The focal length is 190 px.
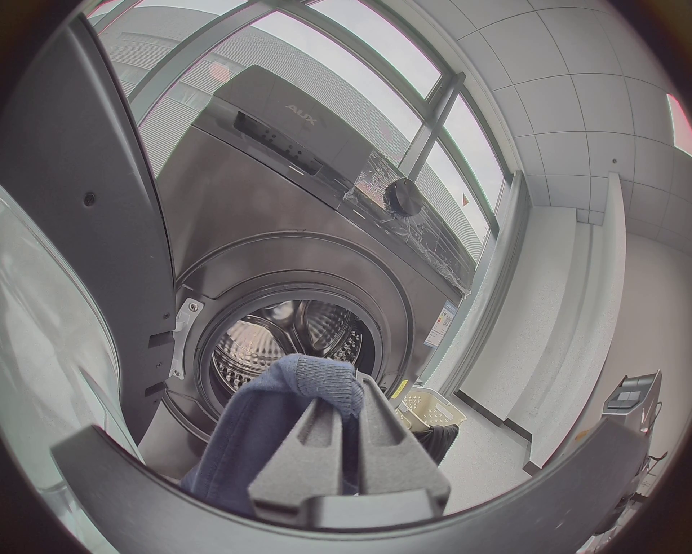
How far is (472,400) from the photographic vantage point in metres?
1.665

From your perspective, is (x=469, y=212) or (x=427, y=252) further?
(x=469, y=212)

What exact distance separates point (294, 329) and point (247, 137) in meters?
0.500

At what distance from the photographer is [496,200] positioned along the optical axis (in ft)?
6.053

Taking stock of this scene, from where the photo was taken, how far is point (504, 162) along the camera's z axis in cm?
171.4

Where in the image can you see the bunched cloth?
(302,383)

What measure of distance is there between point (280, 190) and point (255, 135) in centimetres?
7.4

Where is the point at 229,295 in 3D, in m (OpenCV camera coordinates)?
(-0.145, 0.025, 0.209)

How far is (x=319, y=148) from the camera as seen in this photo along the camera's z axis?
0.647ft

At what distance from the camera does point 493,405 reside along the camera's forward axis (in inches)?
57.63

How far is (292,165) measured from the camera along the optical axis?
0.644 ft

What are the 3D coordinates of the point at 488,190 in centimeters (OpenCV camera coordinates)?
(162.6, -96.8, 170.7)

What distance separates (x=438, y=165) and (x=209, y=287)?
1663mm

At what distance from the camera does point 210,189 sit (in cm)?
16.8

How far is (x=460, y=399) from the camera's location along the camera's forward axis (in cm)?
178.3

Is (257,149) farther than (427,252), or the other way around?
(427,252)

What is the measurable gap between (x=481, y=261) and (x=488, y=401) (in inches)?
62.82

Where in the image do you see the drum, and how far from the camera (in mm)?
(287, 346), 556 mm

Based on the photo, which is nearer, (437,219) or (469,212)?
(437,219)
